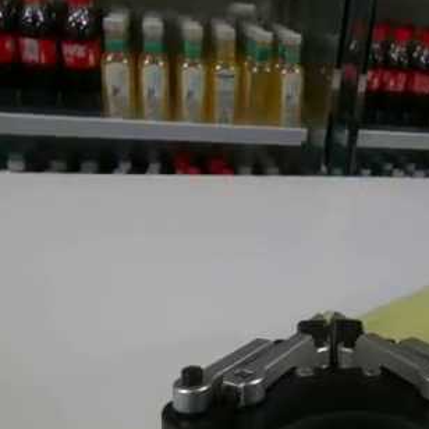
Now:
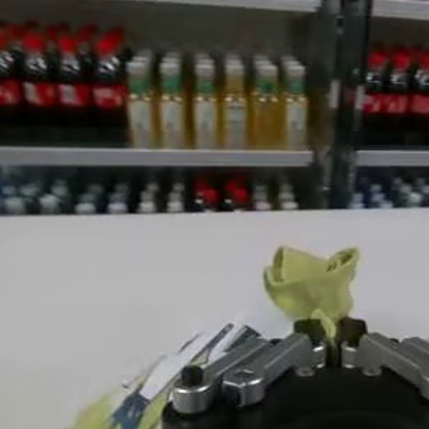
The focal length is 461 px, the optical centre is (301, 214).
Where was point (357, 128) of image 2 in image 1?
[356, 107]
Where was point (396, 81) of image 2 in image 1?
[396, 57]
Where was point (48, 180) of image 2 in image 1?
[2, 153]
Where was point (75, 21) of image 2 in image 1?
out of view
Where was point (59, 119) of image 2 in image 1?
[19, 79]
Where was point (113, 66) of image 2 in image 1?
[86, 19]
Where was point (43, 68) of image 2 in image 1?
[0, 17]
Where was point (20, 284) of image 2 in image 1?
[5, 251]
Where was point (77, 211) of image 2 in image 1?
hidden
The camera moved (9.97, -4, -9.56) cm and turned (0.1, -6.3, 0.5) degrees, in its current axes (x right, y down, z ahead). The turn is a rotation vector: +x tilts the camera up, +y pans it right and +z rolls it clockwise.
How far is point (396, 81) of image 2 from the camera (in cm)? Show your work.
Match in image 1: (396, 57)
Lens distortion: small
Corrected for the turn = (396, 57) rotated by (-0.1, 6.3, -0.5) degrees = (449, 52)
Disparity in x = 449 - 396 = 53 px
Pixels from centre = 449 - 301 = 148 px
Depth = (focal length × move right - pixels from centre × move ahead) / disparity = (461 × 9.97 - 148 × (-9.56)) / 53 = (4596.17 - (-1414.88)) / 53 = 6011.05 / 53 = 113.4 cm
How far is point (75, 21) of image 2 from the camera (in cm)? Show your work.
Match in image 1: out of view, so can't triangulate
Depth ≈ 121.2 cm
